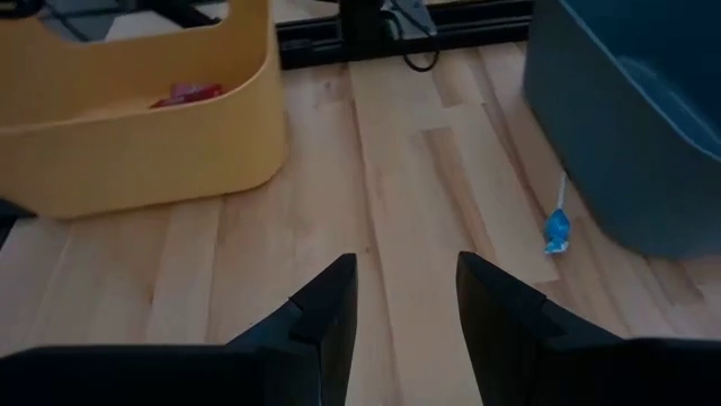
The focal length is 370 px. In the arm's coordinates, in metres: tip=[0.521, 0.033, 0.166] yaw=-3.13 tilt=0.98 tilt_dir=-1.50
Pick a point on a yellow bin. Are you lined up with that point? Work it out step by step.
Yellow bin: at (101, 153)
Going straight down, the gripper lands at: (401, 378)
Gap right in the picture ~ -0.206 m
Gap up in the picture ~ 0.132 m
Picture right, in the arm's axes = (cos(yaw), sin(yaw)) = (cos(-3.13), sin(-3.13)) = (-1.000, -0.012)
Picture up, in the arm's axes = (-sin(yaw), cos(yaw)) = (0.012, -1.000)
Move = gap right * picture right + gap up * picture up = -0.206 * (-1.000, -0.012) + 0.132 * (0.012, -1.000) = (0.208, -0.130) m
Target = tip + move = (0.521, 0.033) + (0.208, -0.130) = (0.729, -0.097) m
Distance to move = sqrt(0.208**2 + (-0.130)**2) = 0.245 m
Lined up (within 0.02 m)? 0.245 >= 0.02, so no
